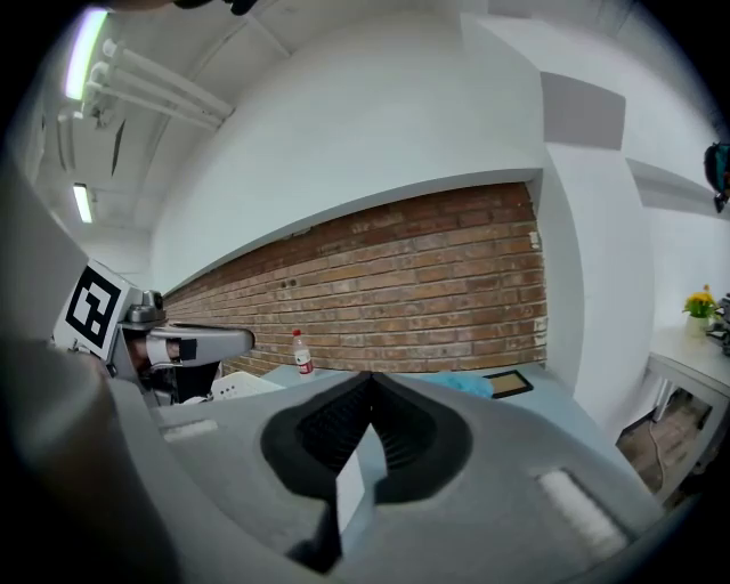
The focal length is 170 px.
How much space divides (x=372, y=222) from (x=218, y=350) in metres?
0.65

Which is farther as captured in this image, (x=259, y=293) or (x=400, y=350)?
(x=259, y=293)

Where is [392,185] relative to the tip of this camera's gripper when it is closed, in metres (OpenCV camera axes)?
(0.084, -0.377, 0.394)

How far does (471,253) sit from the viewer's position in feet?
1.83

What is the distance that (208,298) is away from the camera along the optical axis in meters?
1.21

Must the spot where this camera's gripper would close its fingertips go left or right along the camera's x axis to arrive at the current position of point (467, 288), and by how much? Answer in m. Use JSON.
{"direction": "right", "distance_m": 0.358}

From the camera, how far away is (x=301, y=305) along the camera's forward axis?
82.0 cm

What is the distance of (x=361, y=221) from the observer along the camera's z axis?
2.254 feet

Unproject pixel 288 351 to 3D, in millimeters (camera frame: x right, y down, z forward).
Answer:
(-450, 361, 881)

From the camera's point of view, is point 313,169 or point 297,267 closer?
point 313,169

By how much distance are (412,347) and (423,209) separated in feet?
1.75

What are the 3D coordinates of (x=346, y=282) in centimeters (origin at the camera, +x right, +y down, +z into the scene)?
(-9.6, -2.1, 72.8)

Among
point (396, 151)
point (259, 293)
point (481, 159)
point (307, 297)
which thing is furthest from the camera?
point (259, 293)

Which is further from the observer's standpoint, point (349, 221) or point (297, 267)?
point (297, 267)

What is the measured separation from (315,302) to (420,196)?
64.0 centimetres

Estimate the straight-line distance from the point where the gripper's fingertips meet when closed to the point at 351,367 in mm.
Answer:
719

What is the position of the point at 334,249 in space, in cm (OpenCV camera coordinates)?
(-14.8, -16.6, 73.7)

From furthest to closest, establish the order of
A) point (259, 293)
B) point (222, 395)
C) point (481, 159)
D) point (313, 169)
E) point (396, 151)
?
point (259, 293) > point (313, 169) > point (396, 151) > point (481, 159) > point (222, 395)

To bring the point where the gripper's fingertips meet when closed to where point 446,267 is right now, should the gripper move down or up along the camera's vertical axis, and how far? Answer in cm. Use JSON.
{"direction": "up", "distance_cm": 12.4}

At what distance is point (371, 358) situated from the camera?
712 millimetres

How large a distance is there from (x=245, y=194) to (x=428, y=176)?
90.3 cm

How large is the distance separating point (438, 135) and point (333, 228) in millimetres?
540

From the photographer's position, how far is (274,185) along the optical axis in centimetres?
67.1

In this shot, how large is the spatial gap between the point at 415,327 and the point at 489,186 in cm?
60.7

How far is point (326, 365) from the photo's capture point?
31.31 inches

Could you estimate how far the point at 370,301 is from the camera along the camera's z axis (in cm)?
69.8

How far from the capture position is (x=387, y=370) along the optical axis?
691 millimetres
